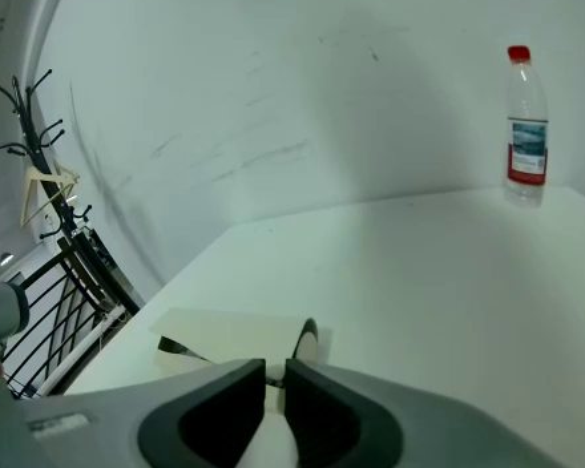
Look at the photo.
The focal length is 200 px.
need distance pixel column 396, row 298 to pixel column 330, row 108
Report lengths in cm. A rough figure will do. 34 cm
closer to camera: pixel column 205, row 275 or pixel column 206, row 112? Pixel column 205, row 275
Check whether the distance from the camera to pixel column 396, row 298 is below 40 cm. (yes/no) Yes
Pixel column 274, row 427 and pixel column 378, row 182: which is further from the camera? Pixel column 378, row 182
